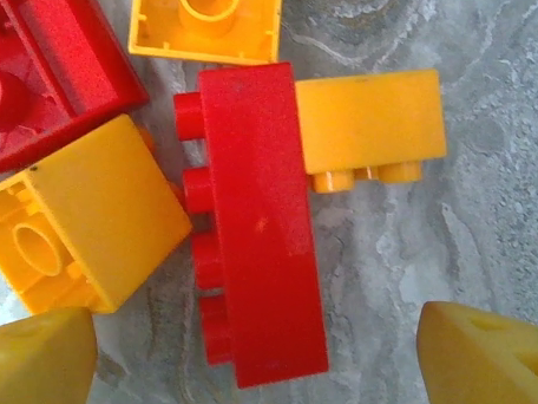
Question: Poking the yellow cube near column 80, row 212 so it moves away from the image's vertical centre line: left or right side?
Answer: Right.

Question: If the image were flipped vertically, which would be further left, the long red lego near column 257, row 223 or the yellow cube near column 80, row 212?
Answer: The yellow cube.

